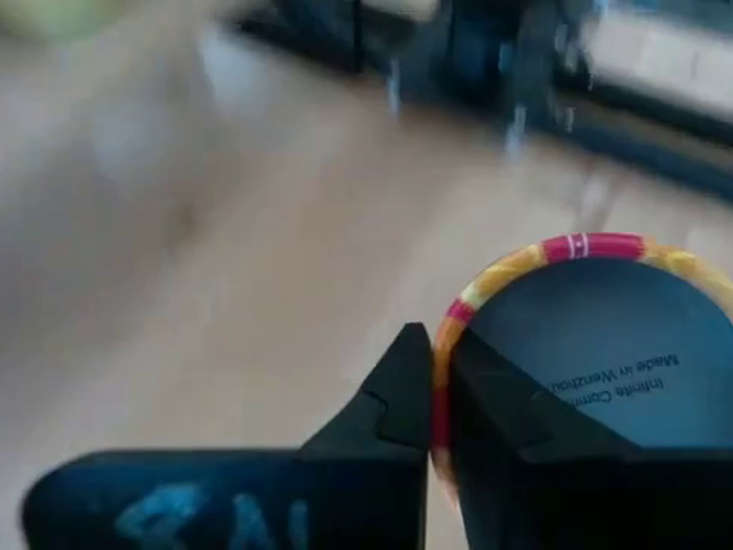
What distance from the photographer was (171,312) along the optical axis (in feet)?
1.068

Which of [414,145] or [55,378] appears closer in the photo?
[55,378]

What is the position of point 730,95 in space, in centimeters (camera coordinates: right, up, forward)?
(31.0, 15.3, 40.1)

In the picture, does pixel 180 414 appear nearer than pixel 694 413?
No

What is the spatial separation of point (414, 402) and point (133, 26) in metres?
0.512

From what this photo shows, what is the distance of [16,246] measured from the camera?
0.353m

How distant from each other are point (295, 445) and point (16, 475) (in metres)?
0.154

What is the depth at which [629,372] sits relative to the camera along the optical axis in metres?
0.109

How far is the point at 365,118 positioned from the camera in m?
0.401

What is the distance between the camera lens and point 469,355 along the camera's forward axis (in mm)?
89

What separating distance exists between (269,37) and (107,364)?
31.0 centimetres

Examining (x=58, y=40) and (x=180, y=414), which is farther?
(x=58, y=40)

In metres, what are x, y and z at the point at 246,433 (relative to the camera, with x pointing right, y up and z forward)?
(-0.069, -0.091, 0.289)

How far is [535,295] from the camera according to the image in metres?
0.109

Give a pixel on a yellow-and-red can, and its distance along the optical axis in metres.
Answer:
[617, 344], 0.109 metres

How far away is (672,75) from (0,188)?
0.552m

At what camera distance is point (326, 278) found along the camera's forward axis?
0.334 m

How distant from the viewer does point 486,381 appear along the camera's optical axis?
78 millimetres
